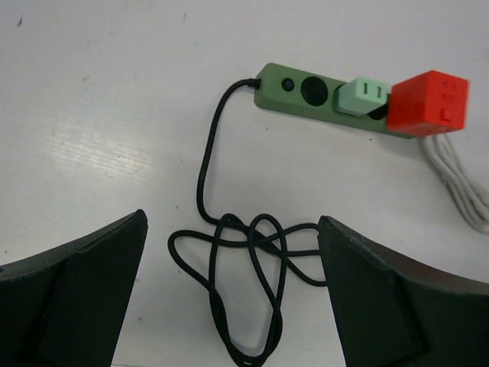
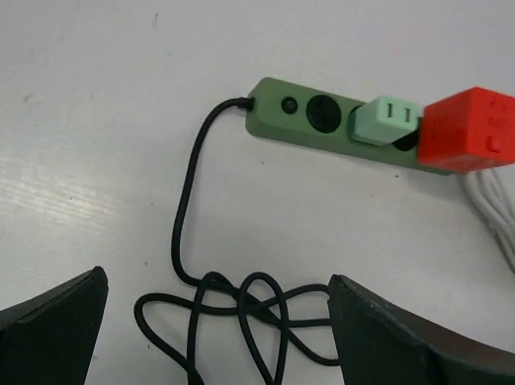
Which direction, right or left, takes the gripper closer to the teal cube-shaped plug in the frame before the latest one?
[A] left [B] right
[B]
